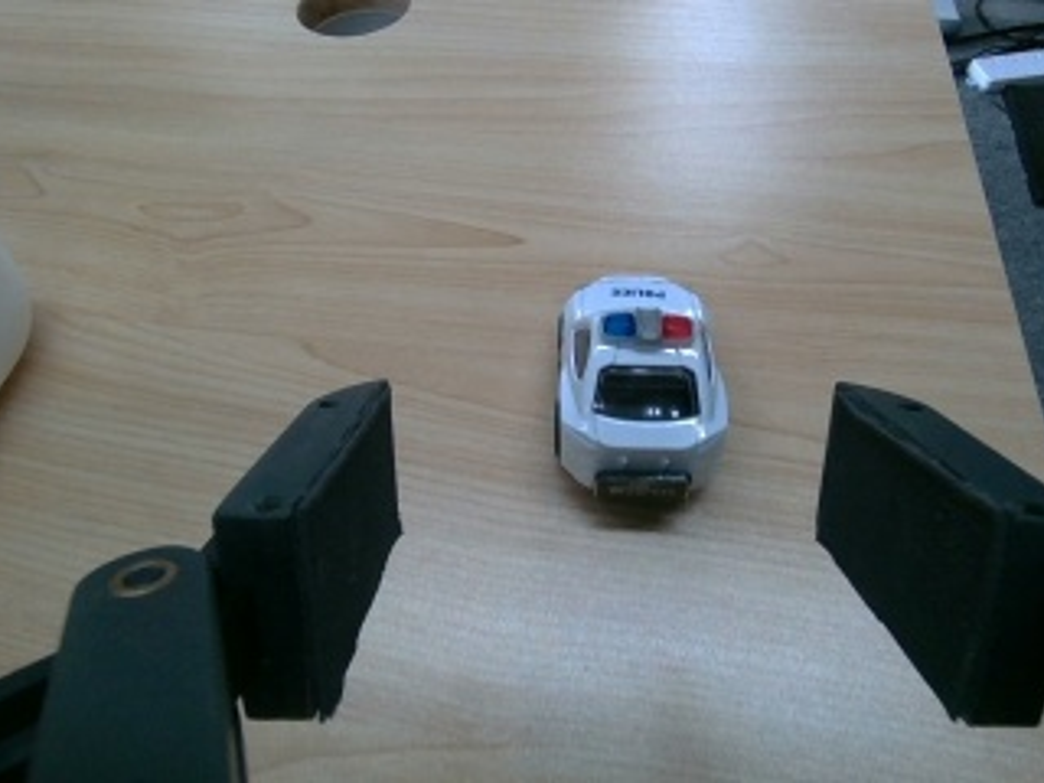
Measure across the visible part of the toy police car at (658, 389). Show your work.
Real size ~ 3.8 cm
Opposite edges: (559, 389), (722, 389)
Apparent size = 722 - 559 = 163 px
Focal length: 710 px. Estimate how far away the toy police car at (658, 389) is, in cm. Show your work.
Depth = focal length * real size / apparent size = 710 * 3.8 / 163 = 16.6 cm
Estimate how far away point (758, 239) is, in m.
0.229
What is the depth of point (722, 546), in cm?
17.3
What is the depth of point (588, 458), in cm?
16.3
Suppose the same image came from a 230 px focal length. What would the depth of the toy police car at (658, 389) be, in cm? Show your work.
Depth = focal length * real size / apparent size = 230 * 3.8 / 163 = 5.4 cm
